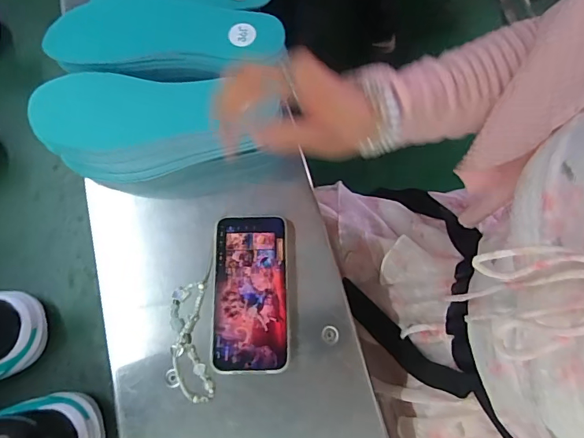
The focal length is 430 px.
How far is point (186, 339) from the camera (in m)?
0.42
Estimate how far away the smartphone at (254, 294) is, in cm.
42.5
